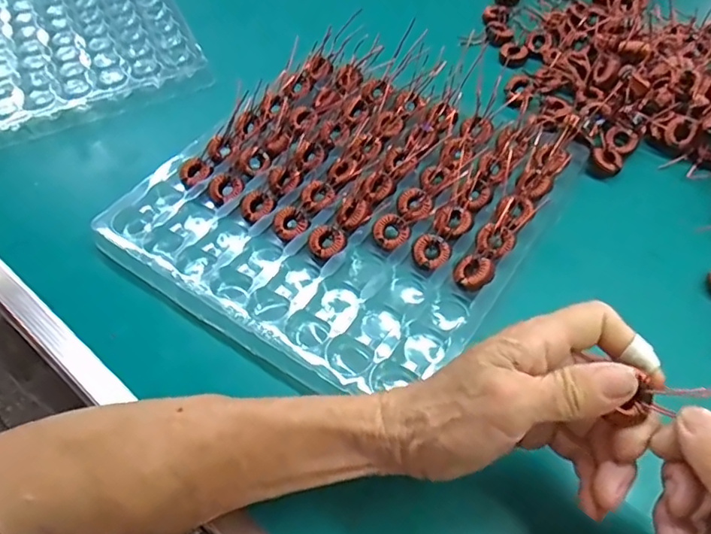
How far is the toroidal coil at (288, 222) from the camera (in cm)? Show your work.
Opposite edges: (275, 234), (303, 214)
True span ≈ 2.6 cm
Span in the image = sqrt((303 - 275)^2 + (234 - 214)^2) = 34 px
Focal length ≈ 550 px
Depth = focal length * true span / span in the image = 550 * 2.6 / 34 = 42.1 cm
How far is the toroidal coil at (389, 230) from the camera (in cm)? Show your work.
Opposite edges: (377, 245), (403, 219)
True span ≈ 2.8 cm
Span in the image = sqrt((403 - 377)^2 + (245 - 219)^2) = 37 px
Depth = focal length * true span / span in the image = 550 * 2.8 / 37 = 41.6 cm
